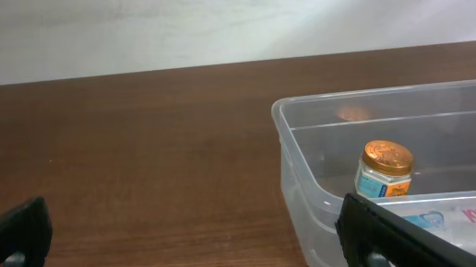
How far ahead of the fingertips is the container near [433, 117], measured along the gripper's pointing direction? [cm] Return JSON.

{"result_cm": 18.6}

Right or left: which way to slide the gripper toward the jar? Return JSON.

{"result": "right"}

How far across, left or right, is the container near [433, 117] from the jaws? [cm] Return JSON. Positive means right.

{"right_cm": 23.2}

